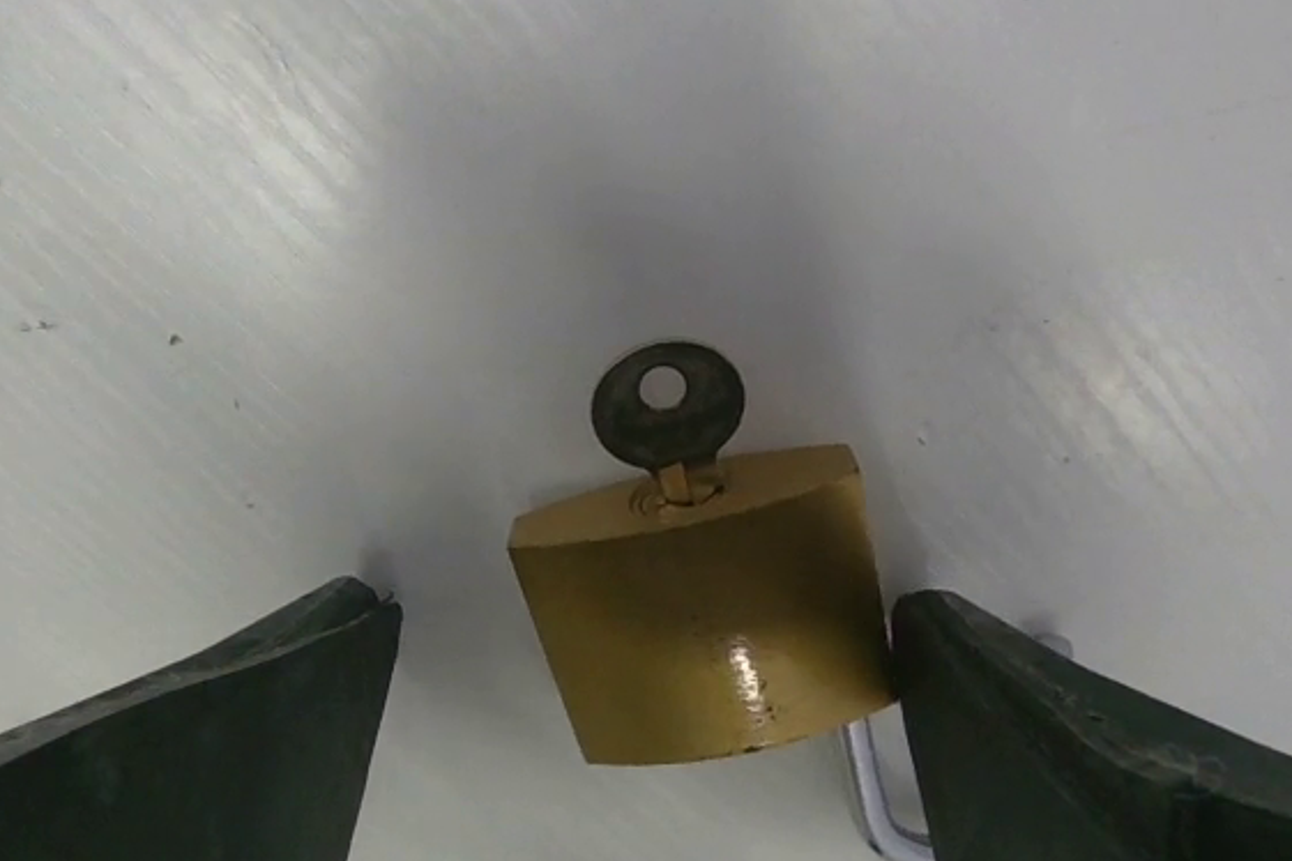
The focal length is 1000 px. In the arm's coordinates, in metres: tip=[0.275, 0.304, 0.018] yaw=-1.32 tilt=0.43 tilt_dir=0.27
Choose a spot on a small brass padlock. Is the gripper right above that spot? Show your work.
Small brass padlock: at (701, 578)
Going straight down, the gripper lands at: (639, 590)
Gap right in the picture ≈ 0.009 m
Gap up in the picture ≈ 0.013 m
Picture right, in the arm's axes = (cos(yaw), sin(yaw)) = (cos(-1.32), sin(-1.32)) = (0.248, -0.969)
Picture up, in the arm's axes = (-sin(yaw), cos(yaw)) = (0.969, 0.248)
Move = gap right * picture right + gap up * picture up = 0.009 * (0.248, -0.969) + 0.013 * (0.969, 0.248) = (0.015, -0.005) m
New position = tip + move = (0.275, 0.304) + (0.015, -0.005) = (0.290, 0.299) m
Distance to move = sqrt(0.015^2 + (-0.005)^2) = 0.016 m
Lined up (within 0.02 m)? 0.016 < 0.02, so yes
